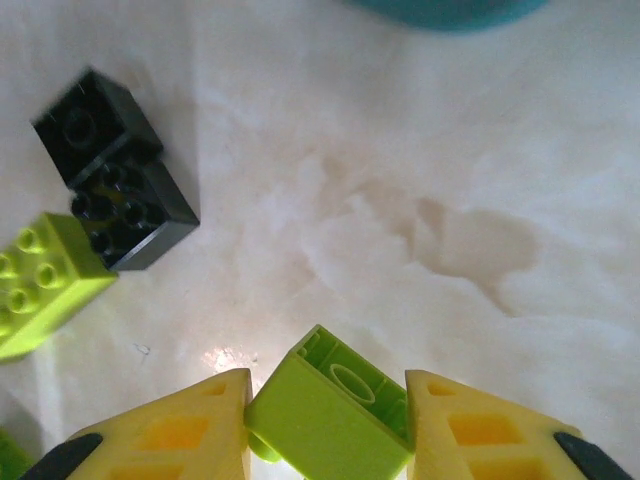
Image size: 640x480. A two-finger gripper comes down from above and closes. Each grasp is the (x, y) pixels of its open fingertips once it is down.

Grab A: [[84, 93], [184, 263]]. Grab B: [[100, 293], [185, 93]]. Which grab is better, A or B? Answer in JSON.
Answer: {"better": "A", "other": "blocked"}

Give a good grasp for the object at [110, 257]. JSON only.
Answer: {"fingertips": [[117, 71], [168, 278]]}

